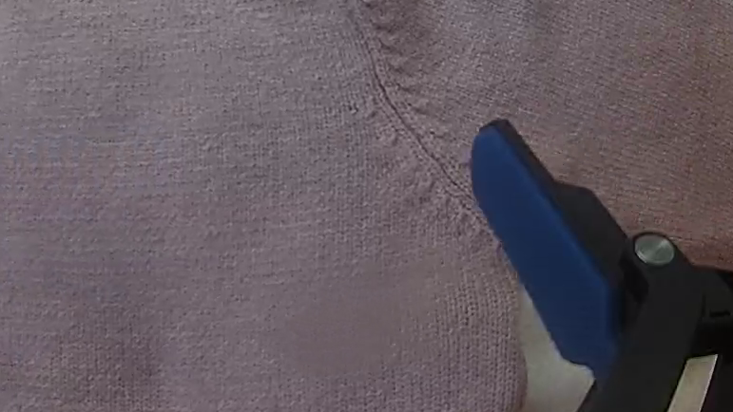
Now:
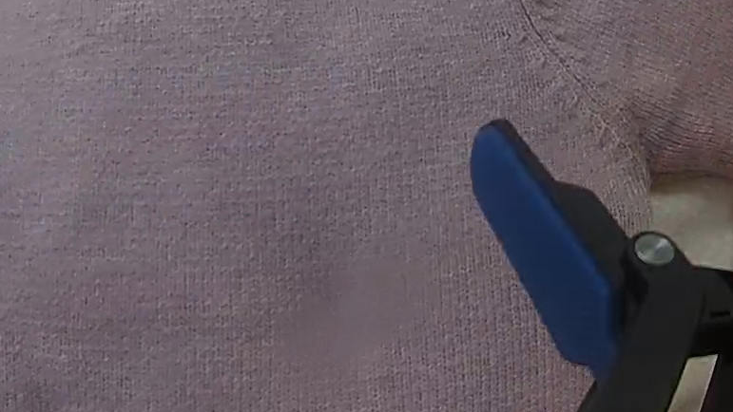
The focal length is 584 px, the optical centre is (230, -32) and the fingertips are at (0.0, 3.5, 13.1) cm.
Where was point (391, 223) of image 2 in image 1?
[210, 304]
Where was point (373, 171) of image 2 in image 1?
[194, 251]
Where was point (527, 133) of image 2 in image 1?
[367, 218]
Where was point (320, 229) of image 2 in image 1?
[140, 304]
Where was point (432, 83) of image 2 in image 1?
[262, 161]
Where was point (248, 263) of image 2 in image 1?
[68, 330]
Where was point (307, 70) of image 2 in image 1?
[134, 145]
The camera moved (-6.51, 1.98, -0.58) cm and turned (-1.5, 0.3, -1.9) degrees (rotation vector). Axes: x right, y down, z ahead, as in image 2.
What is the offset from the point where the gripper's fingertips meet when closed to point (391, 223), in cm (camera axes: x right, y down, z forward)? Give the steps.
Match in image 1: (210, 304)
Lens distortion: too large to triangulate
Depth ≈ 17.5 cm
Right of the camera ≈ 5.3 cm
Down from the camera ≈ 8.5 cm
From the fingertips = (right, down, depth) - fingertips = (5.3, 8.5, 17.5) - (0.0, 3.5, 13.1) = (5.3, 5.0, 4.4) cm
Would closing now pinch that exact spot? no
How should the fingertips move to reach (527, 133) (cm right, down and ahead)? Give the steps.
Match in image 1: (367, 218)
Lens distortion: too large to triangulate
Depth ≈ 18.5 cm
Right of the camera ≈ 10.7 cm
Down from the camera ≈ 6.0 cm
From the fingertips = (right, down, depth) - fingertips = (10.7, 6.0, 18.5) - (0.0, 3.5, 13.1) = (10.7, 2.5, 5.4) cm
Would closing now pinch that exact spot? no
